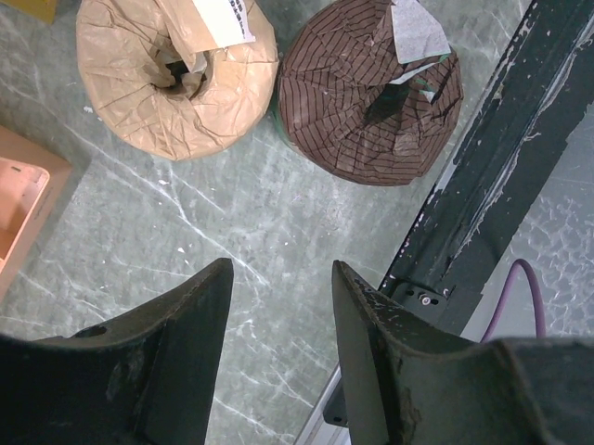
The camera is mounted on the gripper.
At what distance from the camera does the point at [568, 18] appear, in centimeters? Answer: about 34.6 cm
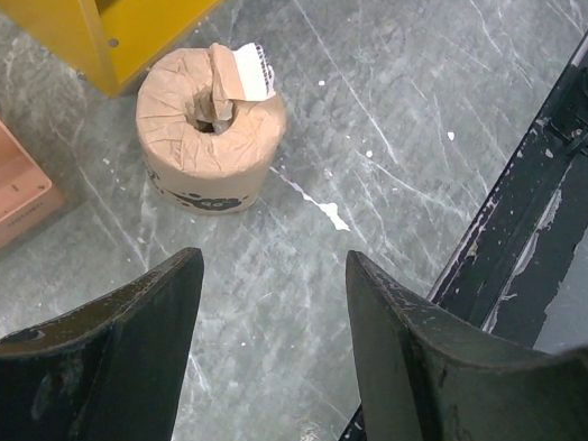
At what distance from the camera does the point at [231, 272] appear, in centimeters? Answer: about 40.6 cm
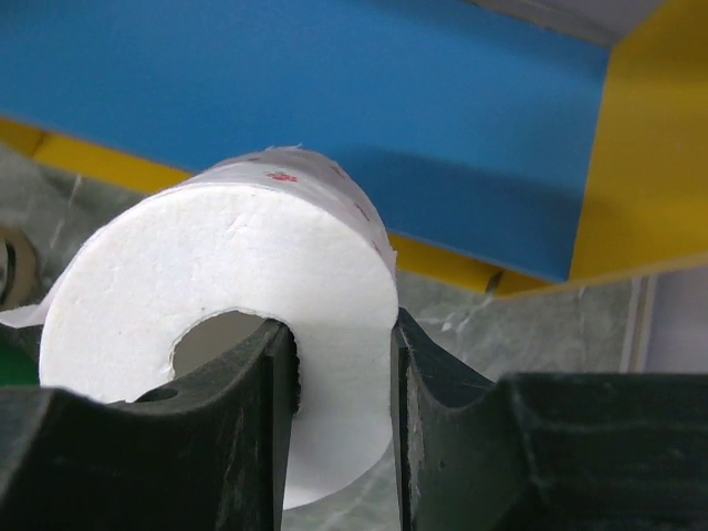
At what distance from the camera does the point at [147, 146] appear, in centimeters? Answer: about 30.3 cm
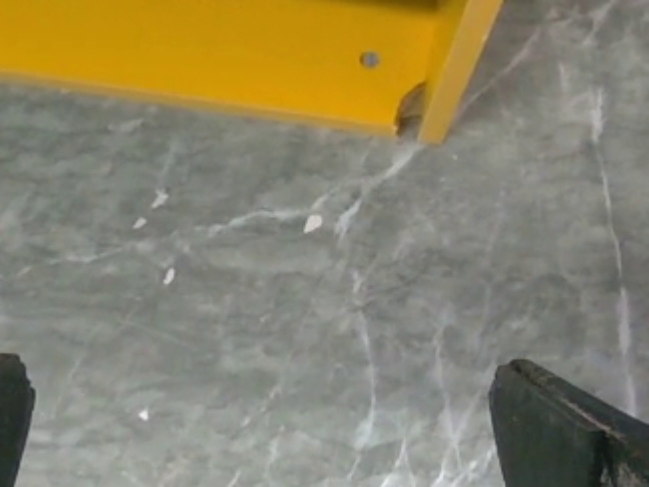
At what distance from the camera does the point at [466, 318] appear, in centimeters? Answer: about 38.1 cm
